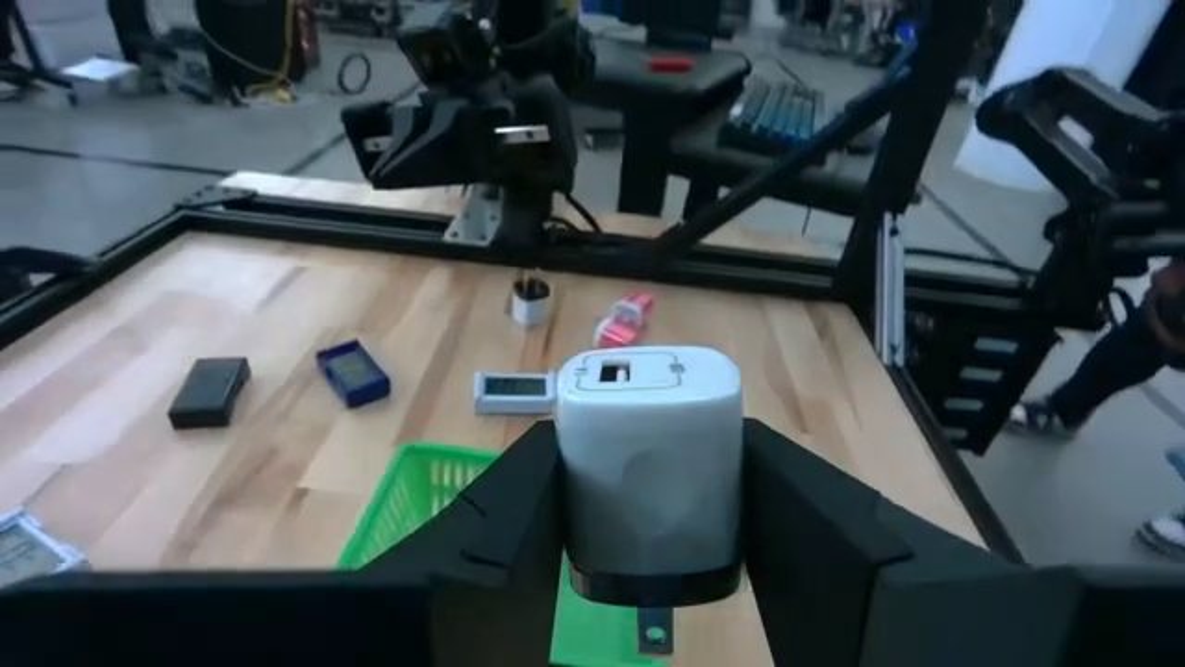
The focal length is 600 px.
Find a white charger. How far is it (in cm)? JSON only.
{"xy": [648, 399], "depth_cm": 8.3}
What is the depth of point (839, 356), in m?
0.560
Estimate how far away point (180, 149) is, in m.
3.017
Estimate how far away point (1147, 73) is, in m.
3.081
